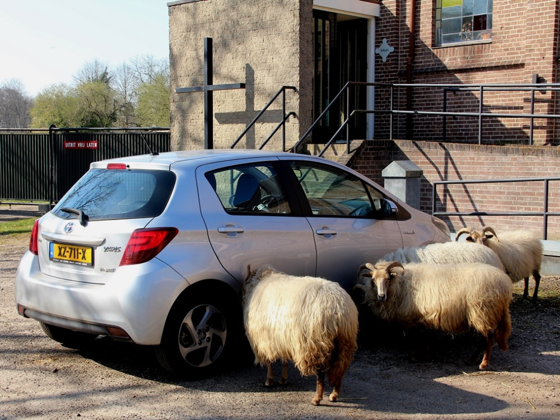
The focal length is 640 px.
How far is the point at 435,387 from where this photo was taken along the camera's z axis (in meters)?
5.01

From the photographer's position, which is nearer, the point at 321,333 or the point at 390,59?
the point at 321,333

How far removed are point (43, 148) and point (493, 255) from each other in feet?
50.2

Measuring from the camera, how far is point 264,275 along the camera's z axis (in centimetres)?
516

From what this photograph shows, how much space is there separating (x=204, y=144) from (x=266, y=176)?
956 centimetres

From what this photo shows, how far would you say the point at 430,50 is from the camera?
1570 cm

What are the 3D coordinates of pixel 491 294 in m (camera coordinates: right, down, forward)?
(1.73, 0.69, 5.25)

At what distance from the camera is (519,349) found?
594 centimetres

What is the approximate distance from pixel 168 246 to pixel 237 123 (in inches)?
416

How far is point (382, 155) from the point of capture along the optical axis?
43.9 feet

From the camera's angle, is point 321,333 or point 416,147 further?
point 416,147

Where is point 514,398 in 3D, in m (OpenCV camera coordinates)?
(1.73, 1.39, 4.75)

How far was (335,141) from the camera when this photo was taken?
45.8ft

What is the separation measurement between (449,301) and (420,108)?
11.4 meters

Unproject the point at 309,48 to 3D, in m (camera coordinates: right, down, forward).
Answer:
(0.64, -3.49, 13.95)

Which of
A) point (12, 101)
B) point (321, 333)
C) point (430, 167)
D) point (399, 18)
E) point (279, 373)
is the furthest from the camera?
point (12, 101)

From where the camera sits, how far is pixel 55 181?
18.3 m

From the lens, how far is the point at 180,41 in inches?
635

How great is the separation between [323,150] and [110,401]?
329 inches

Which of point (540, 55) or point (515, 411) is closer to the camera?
point (515, 411)

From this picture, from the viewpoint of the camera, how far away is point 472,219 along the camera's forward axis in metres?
13.3

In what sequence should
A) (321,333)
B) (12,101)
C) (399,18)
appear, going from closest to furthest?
(321,333) → (399,18) → (12,101)

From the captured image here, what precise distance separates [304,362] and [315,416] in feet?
1.23
